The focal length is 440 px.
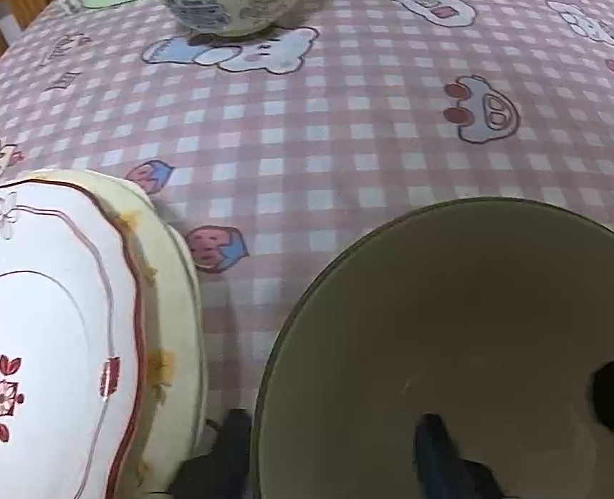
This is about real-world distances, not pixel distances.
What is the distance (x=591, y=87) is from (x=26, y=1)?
0.708 metres

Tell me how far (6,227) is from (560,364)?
22.3 centimetres

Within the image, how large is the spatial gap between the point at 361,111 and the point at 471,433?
18.4 cm

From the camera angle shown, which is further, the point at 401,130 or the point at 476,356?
the point at 401,130

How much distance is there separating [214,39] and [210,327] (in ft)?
0.782

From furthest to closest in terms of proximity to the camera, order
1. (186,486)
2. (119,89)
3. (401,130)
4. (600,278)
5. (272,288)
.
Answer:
(119,89) > (401,130) > (272,288) > (600,278) > (186,486)

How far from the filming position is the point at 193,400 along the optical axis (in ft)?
0.393

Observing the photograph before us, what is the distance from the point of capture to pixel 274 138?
234mm

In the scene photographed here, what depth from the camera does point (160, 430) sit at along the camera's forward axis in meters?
0.112

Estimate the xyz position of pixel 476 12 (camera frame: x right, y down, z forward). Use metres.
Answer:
(0.136, -0.204, 0.313)

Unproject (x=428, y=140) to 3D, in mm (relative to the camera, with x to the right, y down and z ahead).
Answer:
(64, -60, 227)

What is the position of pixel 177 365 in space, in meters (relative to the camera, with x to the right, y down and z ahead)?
(-0.039, 0.034, 0.124)

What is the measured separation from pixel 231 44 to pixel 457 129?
178 millimetres

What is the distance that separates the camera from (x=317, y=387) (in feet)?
0.323

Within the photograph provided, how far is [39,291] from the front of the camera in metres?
0.160

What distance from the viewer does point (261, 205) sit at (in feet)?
0.687

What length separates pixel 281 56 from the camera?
0.282 meters

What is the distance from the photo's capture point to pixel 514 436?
119 millimetres

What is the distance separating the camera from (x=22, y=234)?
16.2 cm

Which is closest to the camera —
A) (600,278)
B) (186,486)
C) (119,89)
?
(186,486)

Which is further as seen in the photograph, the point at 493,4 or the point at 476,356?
the point at 493,4

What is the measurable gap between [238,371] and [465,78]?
0.225 meters

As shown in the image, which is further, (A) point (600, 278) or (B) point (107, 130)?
(B) point (107, 130)
